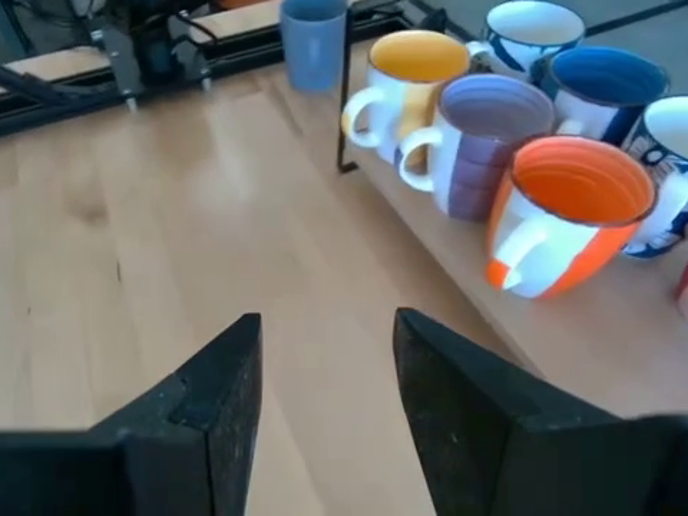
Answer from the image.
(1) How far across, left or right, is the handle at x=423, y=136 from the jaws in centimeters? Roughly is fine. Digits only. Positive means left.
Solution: -10
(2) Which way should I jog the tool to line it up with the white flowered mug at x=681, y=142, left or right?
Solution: right
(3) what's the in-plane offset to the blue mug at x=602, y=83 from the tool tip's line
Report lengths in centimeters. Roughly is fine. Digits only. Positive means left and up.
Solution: -26, +6
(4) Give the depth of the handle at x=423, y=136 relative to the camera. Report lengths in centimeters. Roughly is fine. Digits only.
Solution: 36
